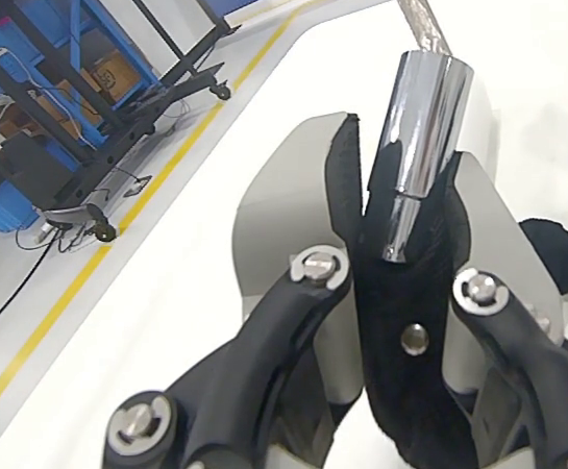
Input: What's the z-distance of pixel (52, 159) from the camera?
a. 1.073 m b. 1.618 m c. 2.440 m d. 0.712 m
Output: c. 2.440 m
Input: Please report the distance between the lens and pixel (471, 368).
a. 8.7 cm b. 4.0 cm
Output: a. 8.7 cm
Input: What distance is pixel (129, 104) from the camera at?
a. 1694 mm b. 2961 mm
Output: b. 2961 mm
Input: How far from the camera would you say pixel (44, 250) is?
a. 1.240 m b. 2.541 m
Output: b. 2.541 m
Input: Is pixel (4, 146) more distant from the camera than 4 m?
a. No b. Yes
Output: a. No
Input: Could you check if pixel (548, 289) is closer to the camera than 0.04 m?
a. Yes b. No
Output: b. No
